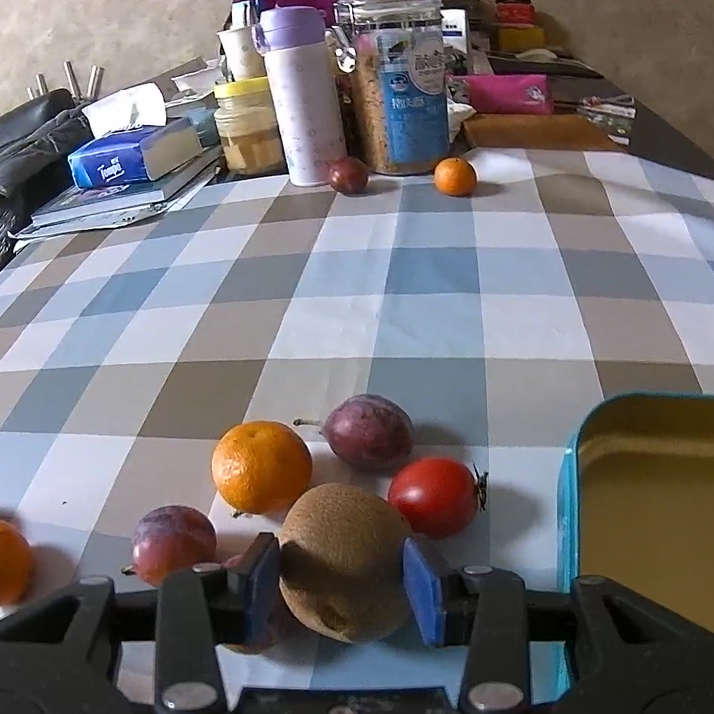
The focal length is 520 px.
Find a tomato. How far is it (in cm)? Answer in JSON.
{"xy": [439, 496], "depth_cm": 19.7}
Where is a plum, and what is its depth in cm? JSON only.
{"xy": [175, 536], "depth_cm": 19.8}
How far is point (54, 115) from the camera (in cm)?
137.2
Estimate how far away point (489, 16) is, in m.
1.10
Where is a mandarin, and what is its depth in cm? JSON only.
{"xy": [260, 461], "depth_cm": 21.3}
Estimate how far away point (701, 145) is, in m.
1.23
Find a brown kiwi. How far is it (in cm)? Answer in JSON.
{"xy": [346, 603], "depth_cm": 12.8}
